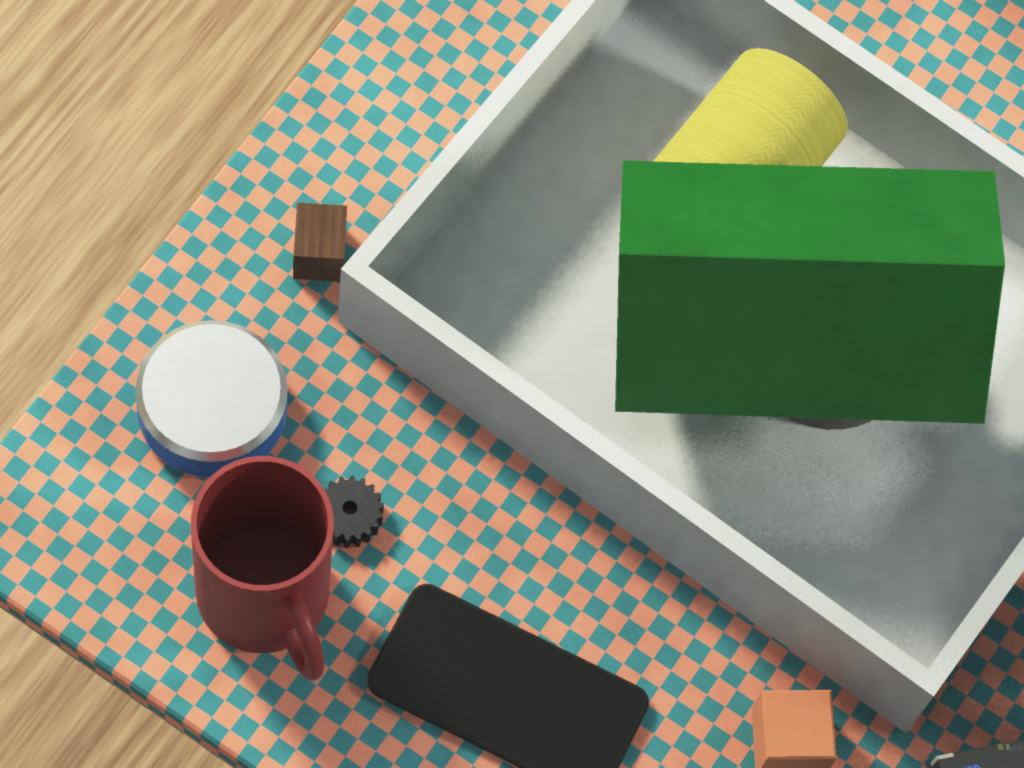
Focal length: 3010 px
Query: Which is the far one, the point at x=226, y=99 or the gear at x=362, y=507?
Result: the point at x=226, y=99
Query: Distance, the mug at x=264, y=545 to the block at x=319, y=241? Round it.
Result: 0.2 meters
Query: If I drew a straight line from the gear at x=362, y=507 to the point at x=749, y=396, how long would it be? Round it.
Result: 0.2 meters
Query: is the block at x=319, y=241 further away than 0.84 meters from cam
Reply YES or NO.
Result: YES
